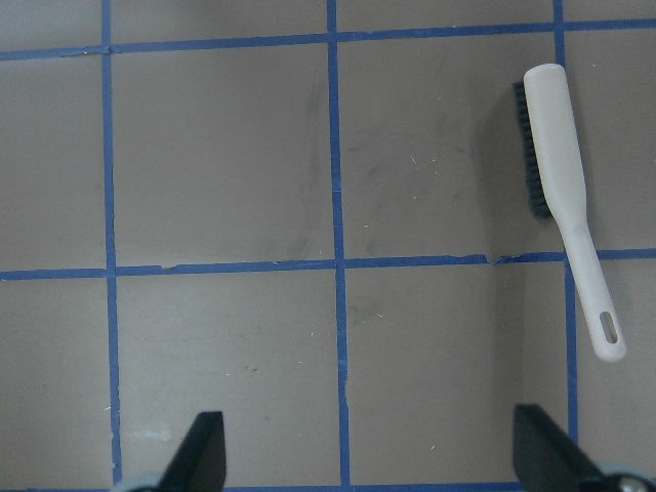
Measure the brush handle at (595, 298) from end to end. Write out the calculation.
Physical size ≈ 12.0 cm
Edges: (576, 227), (613, 361)
Apparent size = √((613 - 576)² + (361 - 227)²) = 139 px
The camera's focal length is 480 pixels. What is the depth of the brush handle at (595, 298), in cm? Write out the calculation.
Depth = focal length × physical size / apparent size = 480 × 12.0 / 139 = 41.4 cm
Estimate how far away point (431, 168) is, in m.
0.49
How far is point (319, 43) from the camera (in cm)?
49.7
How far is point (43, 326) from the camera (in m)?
0.51
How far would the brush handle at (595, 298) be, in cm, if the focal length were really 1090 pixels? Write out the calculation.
Depth = focal length × physical size / apparent size = 1090 × 12.0 / 139 = 94.1 cm
